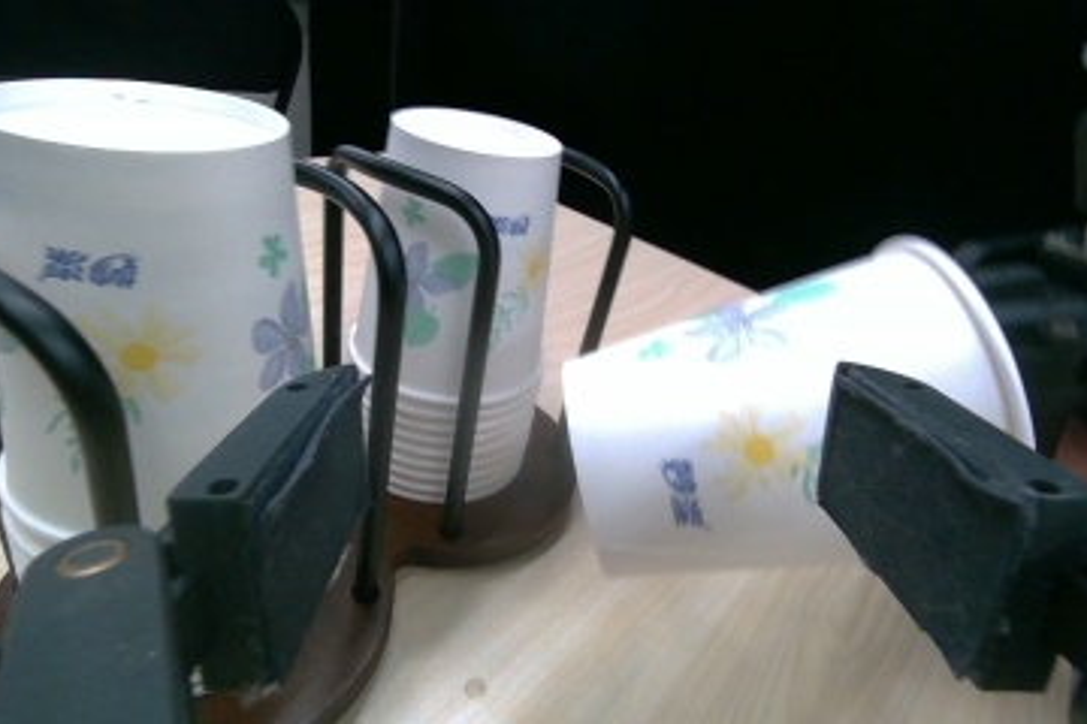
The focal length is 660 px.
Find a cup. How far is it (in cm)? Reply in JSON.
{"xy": [695, 402], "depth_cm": 12.8}
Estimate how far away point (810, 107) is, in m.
0.993
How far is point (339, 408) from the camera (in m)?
0.084
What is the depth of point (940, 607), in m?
0.070
